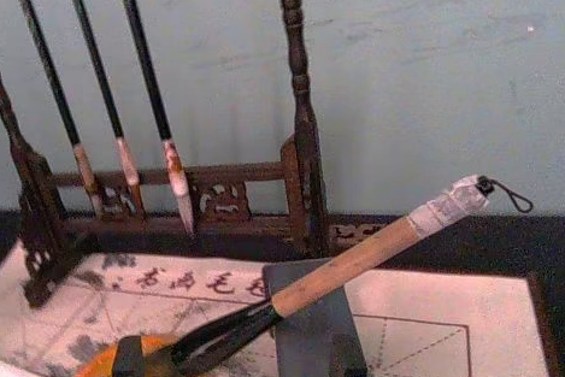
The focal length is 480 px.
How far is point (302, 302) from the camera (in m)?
0.24
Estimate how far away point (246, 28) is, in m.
0.41
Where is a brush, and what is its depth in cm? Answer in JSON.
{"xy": [211, 343], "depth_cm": 26.8}
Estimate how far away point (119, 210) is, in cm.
41.6
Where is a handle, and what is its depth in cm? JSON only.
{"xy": [463, 199], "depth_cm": 20.2}
